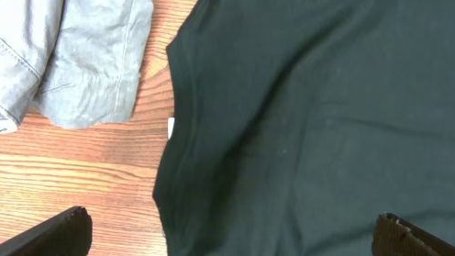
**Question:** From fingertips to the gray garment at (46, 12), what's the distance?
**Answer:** About 226 mm.

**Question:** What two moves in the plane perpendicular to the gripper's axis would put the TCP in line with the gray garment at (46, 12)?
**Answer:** Left: 143 mm / up: 46 mm.

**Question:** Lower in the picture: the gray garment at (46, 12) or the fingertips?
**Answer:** The fingertips.

